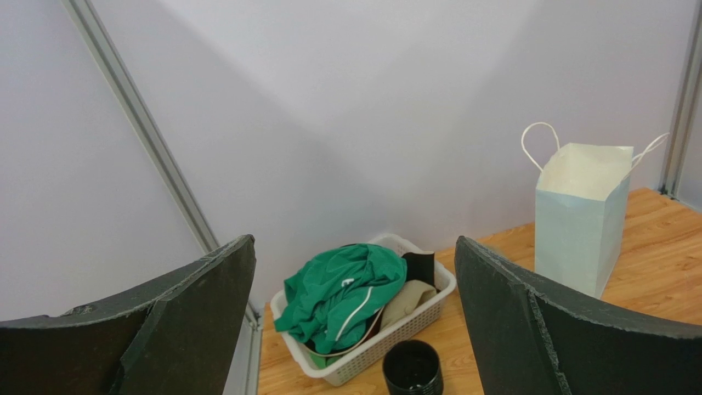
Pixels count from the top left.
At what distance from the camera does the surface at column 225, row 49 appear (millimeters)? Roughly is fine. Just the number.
672
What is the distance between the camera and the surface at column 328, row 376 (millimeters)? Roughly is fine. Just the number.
641
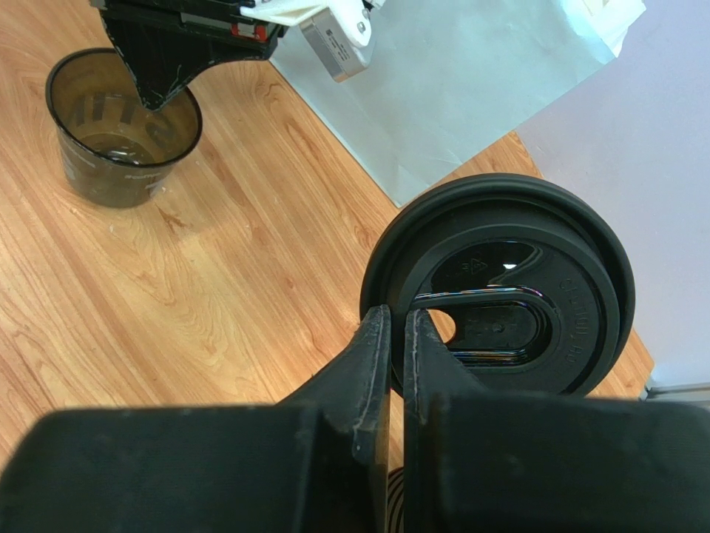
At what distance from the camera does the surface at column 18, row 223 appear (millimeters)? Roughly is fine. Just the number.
353
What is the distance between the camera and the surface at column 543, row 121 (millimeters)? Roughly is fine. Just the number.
652
